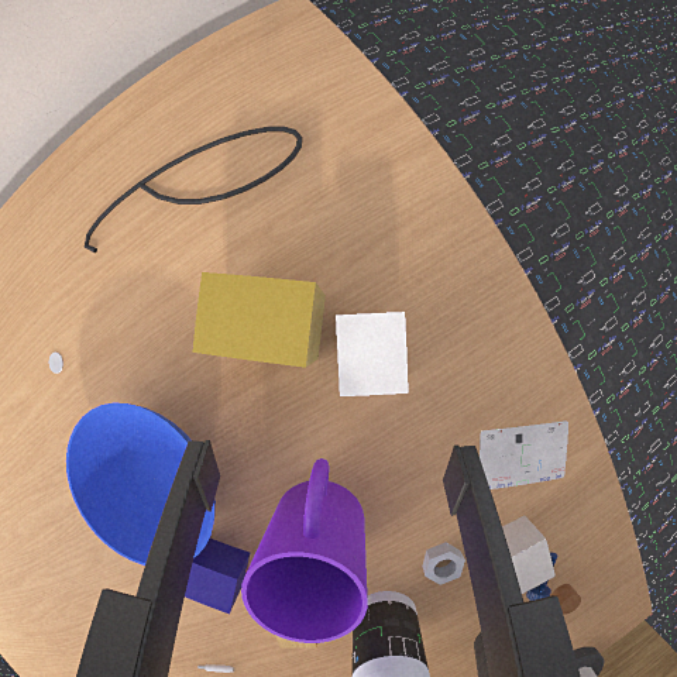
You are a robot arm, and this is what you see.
How far forward is the block at [217, 576], measured from the fingertips along where the gripper points? In cm, please. Roughly is fine.
=> Approximately 2 centimeters.
Give me the in-plane correction for aiming the gripper at the block at [217, 576]. In cm, please. Roughly is fine.
=> The move is 10 centimeters to the left and 18 centimeters down.
From the fingertips, how would one move along the gripper's axes to arrive at the bowl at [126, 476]? In cm, please. Roughly is fine.
=> 20 centimeters to the left, 14 centimeters down and 9 centimeters forward in the gripper frame.
